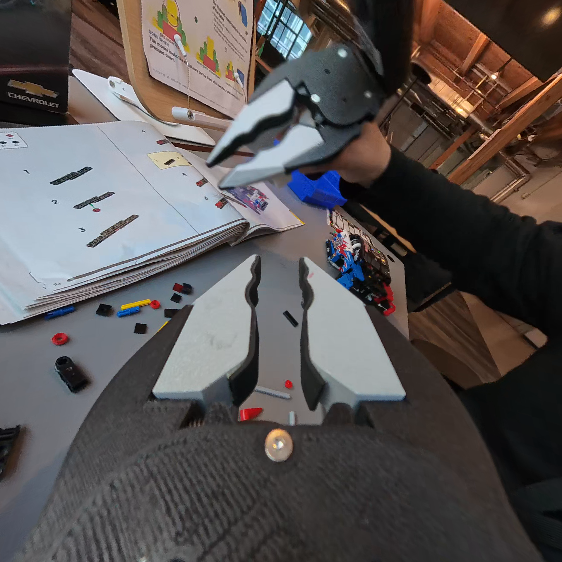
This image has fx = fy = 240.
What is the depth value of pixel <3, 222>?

Approximately 18.1 centimetres

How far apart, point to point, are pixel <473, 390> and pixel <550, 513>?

Approximately 17.5 centimetres

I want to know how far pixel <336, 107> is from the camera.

Approximately 20.0 centimetres

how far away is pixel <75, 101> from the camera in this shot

Approximately 35.5 centimetres

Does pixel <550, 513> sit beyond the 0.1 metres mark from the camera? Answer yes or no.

Yes

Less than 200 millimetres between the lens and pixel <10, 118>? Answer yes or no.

No

